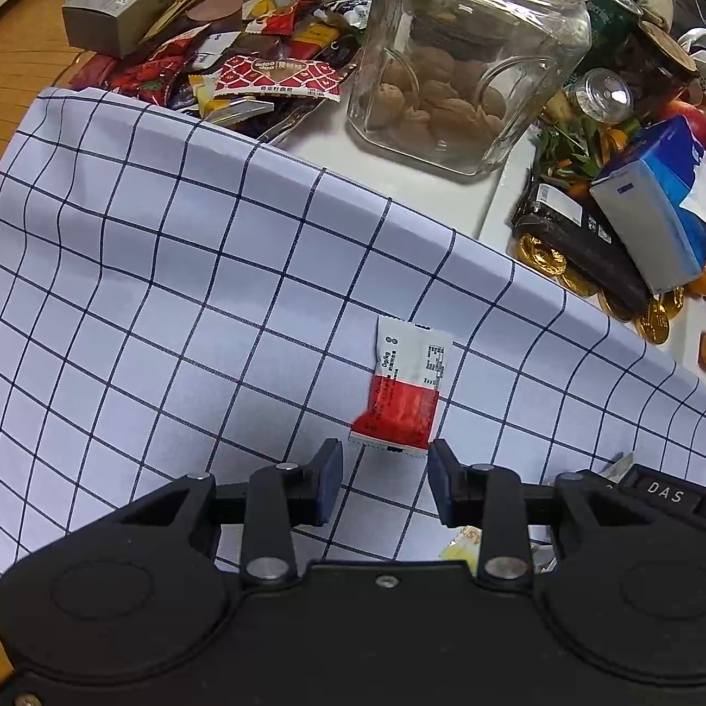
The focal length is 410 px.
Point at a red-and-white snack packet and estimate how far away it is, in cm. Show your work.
Position in the image: (413, 354)
Endpoints: (386, 449), (417, 325)
Span in the image = √((417 − 386)² + (449 − 325)²) = 128 px
Real span ≈ 7.5 cm
Distance from the camera = focal length × real span ÷ span in the image = 410 × 7.5 ÷ 128 = 24.0 cm
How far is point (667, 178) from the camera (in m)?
0.209
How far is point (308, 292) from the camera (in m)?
0.234
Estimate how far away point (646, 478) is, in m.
0.161
